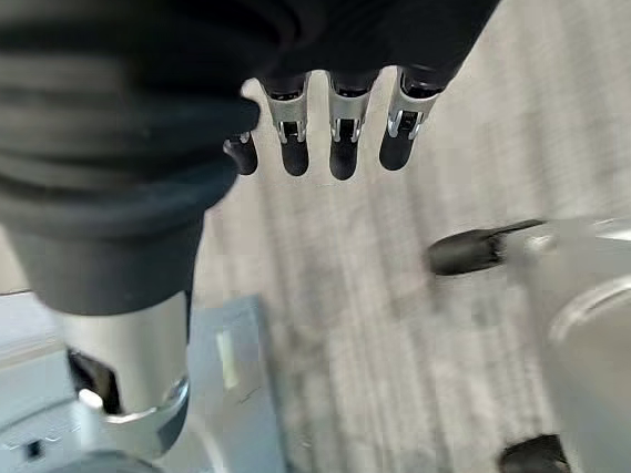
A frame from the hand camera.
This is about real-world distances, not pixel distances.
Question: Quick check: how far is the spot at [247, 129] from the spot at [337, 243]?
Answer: 56.4 cm

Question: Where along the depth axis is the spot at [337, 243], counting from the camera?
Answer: 62.9 cm

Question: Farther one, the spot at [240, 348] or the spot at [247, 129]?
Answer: the spot at [240, 348]

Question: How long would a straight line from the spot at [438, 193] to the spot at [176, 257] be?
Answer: 58.4 cm

